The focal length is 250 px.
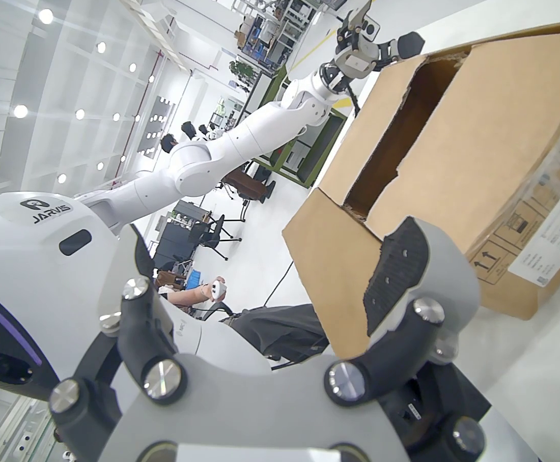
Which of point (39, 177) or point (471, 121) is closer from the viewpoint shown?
point (471, 121)

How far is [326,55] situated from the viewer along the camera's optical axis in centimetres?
346.9

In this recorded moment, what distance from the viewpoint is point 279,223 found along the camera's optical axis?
2649mm

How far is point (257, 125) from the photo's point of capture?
51.4 centimetres

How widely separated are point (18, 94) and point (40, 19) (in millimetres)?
1210

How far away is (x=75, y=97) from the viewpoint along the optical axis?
4091mm

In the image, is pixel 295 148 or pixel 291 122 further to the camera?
pixel 295 148

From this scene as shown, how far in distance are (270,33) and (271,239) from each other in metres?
5.379

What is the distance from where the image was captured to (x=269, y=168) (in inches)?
78.93

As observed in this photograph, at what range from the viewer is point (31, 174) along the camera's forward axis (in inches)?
153.44

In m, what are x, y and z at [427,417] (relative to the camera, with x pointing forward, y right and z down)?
(0.068, 0.040, 0.051)

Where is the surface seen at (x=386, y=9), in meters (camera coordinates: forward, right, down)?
(2.303, 1.097, -2.254)

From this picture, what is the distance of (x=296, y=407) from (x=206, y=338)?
0.455m

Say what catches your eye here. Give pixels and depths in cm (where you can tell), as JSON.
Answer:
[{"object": "box", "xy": [482, 132], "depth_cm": 19.7}, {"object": "white label", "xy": [554, 239]}]

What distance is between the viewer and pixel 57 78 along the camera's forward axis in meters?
3.597

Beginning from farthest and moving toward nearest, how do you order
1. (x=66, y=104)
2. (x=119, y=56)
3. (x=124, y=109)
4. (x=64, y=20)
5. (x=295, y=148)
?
1. (x=124, y=109)
2. (x=119, y=56)
3. (x=66, y=104)
4. (x=64, y=20)
5. (x=295, y=148)

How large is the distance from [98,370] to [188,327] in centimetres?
42.2

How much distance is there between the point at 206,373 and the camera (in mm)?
61
